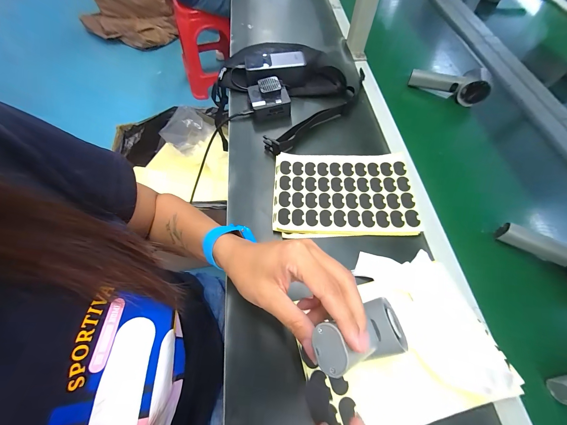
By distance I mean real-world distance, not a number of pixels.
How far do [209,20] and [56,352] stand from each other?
1.662m

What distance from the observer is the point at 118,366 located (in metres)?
0.189

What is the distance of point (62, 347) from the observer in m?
0.161

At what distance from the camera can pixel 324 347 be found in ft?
0.545

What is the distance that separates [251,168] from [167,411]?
35.4 cm

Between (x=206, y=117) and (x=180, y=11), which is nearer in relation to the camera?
(x=206, y=117)

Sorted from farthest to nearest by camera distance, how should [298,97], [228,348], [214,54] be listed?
[214,54], [298,97], [228,348]

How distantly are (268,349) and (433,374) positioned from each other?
7.67 inches

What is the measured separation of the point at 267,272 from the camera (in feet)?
0.627

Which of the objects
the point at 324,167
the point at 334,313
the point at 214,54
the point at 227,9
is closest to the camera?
the point at 334,313

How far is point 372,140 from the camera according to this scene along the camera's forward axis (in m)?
0.451

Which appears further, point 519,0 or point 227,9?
point 227,9

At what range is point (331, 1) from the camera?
757 mm

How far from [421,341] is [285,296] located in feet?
0.683

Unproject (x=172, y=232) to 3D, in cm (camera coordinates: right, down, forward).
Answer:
(-14.1, 2.5, 30.4)

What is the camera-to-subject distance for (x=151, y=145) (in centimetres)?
89.6

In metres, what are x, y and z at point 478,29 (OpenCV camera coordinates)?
(0.601, -0.564, 0.733)

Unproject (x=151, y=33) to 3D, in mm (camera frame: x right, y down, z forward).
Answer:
(-1095, -1488, 1982)

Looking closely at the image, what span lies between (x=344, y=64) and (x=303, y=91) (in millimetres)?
147

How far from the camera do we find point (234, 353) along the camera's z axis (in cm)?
31.3

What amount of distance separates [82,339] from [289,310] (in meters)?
0.152

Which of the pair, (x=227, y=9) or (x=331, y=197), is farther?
(x=227, y=9)

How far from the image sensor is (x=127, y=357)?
0.195 meters
